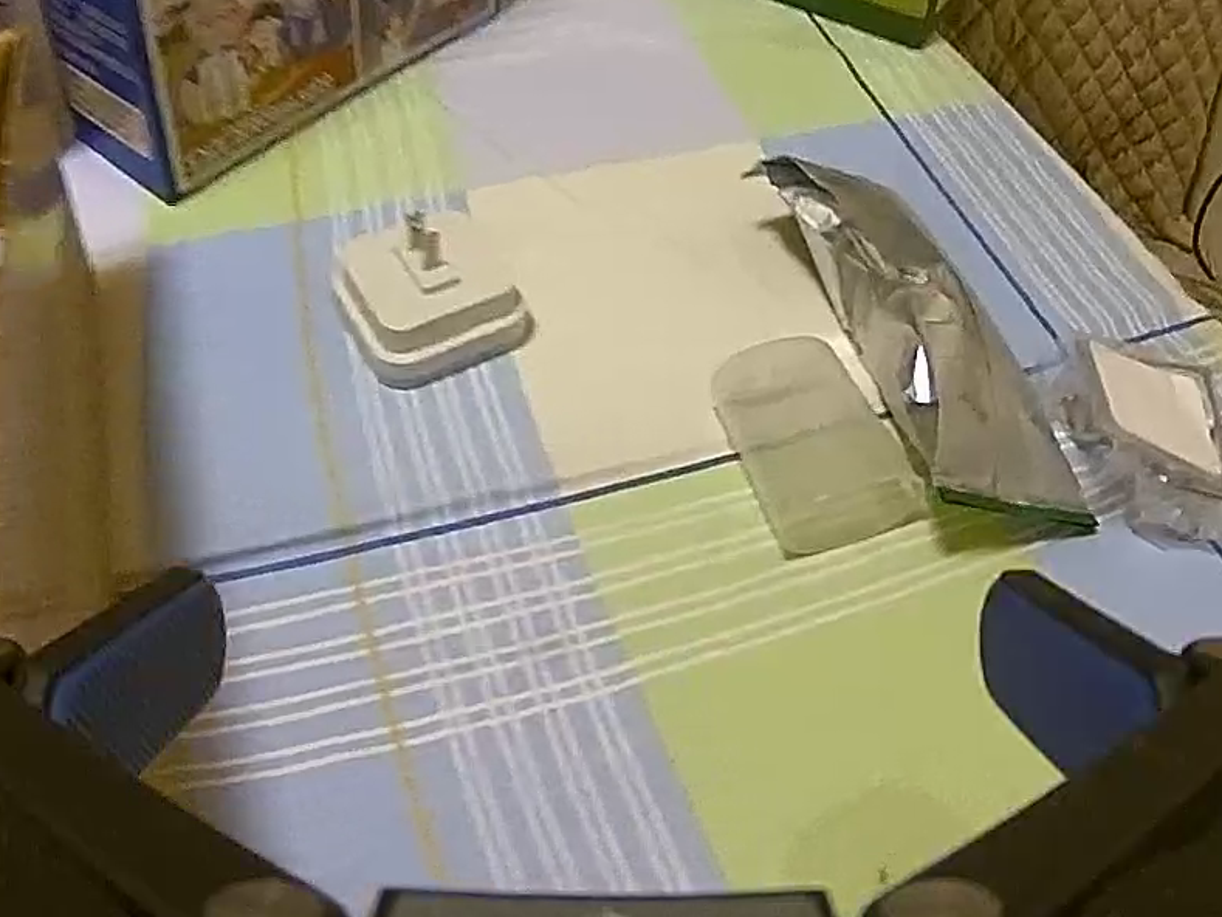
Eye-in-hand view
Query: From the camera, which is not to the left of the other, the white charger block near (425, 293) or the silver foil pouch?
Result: The silver foil pouch
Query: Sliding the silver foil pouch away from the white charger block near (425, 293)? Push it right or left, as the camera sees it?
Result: Right
